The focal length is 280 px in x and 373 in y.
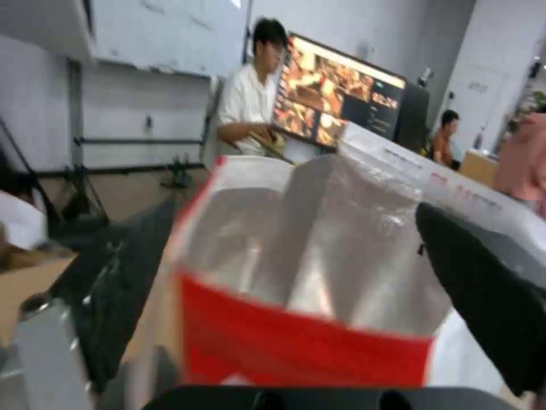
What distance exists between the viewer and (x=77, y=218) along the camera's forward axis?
1.87 m

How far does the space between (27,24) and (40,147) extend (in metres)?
1.28

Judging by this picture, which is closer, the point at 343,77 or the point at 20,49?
the point at 343,77

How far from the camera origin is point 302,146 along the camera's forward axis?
1.42m

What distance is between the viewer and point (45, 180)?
2.23m

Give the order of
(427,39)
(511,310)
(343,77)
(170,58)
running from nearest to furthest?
(511,310)
(343,77)
(170,58)
(427,39)

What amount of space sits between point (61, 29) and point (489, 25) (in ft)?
17.24

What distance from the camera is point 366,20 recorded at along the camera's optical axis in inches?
146.08

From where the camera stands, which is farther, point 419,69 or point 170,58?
point 419,69

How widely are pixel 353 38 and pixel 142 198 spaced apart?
119.44 inches

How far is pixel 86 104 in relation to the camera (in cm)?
232.5

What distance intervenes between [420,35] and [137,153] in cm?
455.9

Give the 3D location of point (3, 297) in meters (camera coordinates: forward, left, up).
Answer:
(0.448, 0.444, -0.112)

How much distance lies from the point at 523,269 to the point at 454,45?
588.8cm

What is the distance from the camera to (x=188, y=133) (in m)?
3.08

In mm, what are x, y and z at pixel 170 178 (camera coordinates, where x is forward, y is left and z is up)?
(2858, 1064, 222)

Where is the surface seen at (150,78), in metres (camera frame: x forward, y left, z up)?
(2.610, 1.166, 0.919)

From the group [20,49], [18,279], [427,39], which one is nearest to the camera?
[18,279]

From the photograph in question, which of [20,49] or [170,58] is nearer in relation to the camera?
[20,49]

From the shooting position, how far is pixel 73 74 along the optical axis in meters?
1.97

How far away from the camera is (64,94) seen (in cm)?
214.6

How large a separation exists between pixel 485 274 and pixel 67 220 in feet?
7.45

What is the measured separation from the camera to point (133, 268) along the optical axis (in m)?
0.09
